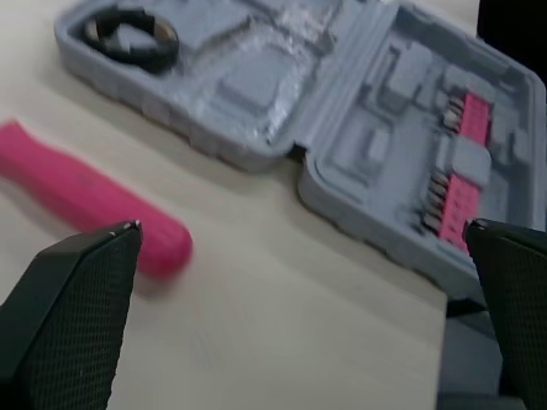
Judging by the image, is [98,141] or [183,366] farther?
[98,141]

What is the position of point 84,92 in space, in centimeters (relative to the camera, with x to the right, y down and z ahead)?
(-8.6, -5.1, 21.9)

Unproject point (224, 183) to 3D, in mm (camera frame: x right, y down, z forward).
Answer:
(-22, -9, 214)

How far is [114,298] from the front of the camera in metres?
0.087

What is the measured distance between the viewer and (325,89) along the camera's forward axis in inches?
9.77

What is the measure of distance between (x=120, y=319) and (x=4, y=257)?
0.100m

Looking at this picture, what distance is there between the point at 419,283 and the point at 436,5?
272 mm

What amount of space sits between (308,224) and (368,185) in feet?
0.113

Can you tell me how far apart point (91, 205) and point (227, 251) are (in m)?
0.056

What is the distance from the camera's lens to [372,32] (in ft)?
0.964

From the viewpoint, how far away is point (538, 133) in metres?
0.291

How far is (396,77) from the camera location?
27.5 cm

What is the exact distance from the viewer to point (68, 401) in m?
0.068

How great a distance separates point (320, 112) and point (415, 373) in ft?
0.401

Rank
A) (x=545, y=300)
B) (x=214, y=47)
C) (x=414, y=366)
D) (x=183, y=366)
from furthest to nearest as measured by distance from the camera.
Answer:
1. (x=214, y=47)
2. (x=414, y=366)
3. (x=183, y=366)
4. (x=545, y=300)

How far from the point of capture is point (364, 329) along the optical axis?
19.8cm

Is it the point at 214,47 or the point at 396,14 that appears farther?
the point at 396,14

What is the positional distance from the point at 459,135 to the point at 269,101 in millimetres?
104

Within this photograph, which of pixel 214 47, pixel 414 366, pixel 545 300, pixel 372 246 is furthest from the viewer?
pixel 214 47

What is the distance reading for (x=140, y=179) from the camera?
0.666 ft

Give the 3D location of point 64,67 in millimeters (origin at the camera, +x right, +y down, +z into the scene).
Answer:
(-97, -64, 223)

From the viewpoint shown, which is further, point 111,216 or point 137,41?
point 137,41

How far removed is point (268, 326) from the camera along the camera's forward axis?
0.185 meters
